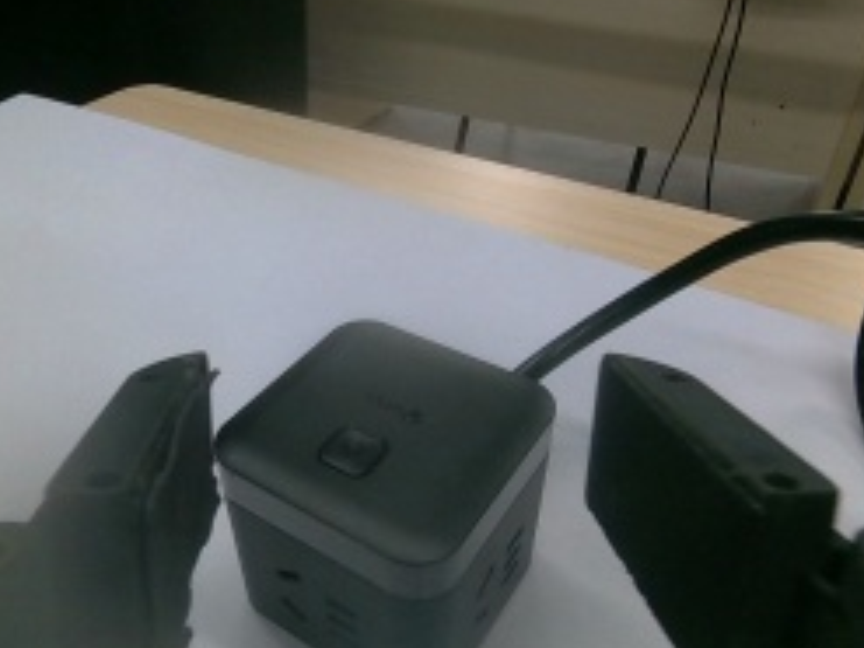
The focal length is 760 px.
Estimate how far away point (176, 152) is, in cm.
42.1
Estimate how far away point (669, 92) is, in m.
1.25
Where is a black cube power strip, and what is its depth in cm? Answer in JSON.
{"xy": [390, 499], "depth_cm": 14.9}
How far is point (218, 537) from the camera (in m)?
0.21
